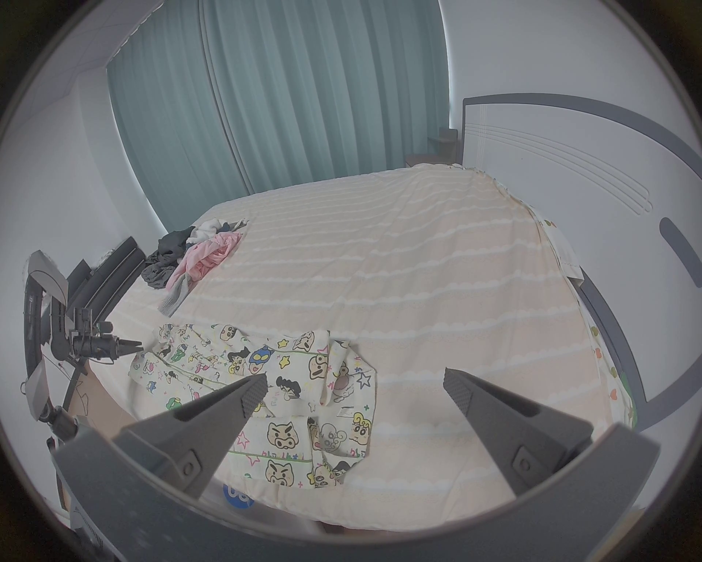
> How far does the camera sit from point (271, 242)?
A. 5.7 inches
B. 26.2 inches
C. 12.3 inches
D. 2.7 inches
B
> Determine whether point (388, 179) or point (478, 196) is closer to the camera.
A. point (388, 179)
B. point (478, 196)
B
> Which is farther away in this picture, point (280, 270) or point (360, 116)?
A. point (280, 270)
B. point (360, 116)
B
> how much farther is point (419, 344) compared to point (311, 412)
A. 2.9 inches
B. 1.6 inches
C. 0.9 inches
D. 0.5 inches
B
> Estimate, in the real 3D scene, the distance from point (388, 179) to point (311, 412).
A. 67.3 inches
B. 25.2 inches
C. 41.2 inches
C
